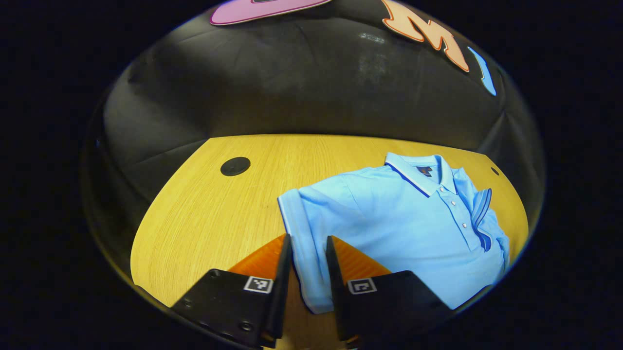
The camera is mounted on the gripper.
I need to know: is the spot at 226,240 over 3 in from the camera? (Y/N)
Y
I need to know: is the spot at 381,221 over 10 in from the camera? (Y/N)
N
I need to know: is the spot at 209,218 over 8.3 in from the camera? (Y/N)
N
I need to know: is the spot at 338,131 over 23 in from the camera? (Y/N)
N
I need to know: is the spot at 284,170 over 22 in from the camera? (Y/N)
N
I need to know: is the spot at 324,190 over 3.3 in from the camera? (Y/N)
Y
